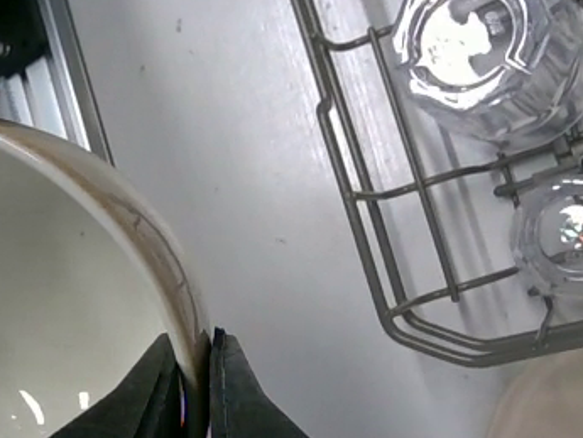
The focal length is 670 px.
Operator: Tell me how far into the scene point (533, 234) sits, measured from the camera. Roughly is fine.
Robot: Around 30 centimeters
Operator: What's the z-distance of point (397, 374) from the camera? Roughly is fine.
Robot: Around 40 centimeters
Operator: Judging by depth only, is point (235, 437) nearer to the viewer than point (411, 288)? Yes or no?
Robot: Yes
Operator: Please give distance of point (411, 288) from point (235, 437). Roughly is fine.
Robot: Around 32 centimeters
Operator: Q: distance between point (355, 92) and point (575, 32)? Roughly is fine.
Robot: Around 14 centimeters
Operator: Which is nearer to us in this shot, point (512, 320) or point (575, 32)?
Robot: Point (575, 32)
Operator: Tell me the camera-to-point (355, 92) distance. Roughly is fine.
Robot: Around 41 centimeters
